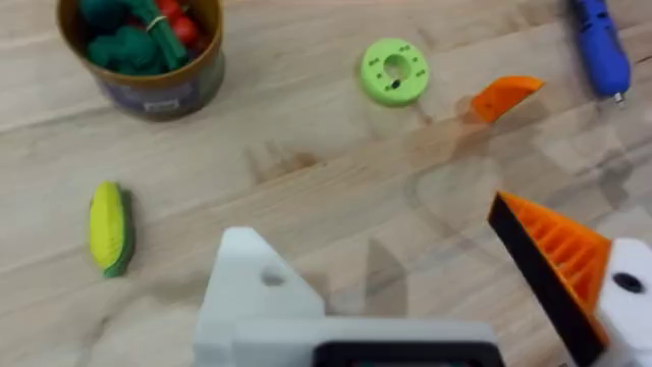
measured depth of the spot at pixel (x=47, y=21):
41.4 centimeters.
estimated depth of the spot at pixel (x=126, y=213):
36.9 centimeters.
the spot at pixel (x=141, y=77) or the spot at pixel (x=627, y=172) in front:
The spot at pixel (x=141, y=77).
